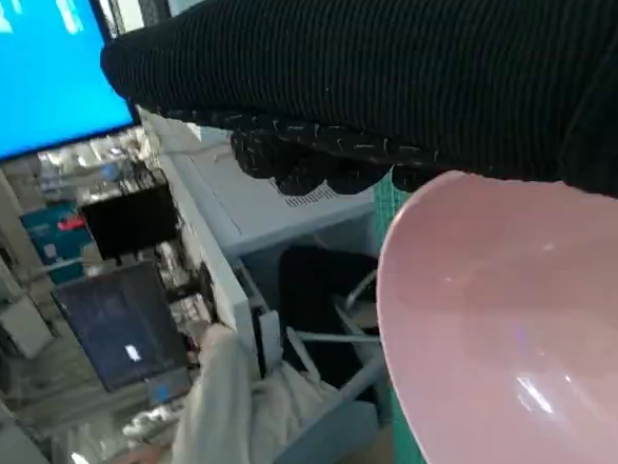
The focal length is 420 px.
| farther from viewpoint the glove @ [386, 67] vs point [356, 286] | point [356, 286] |
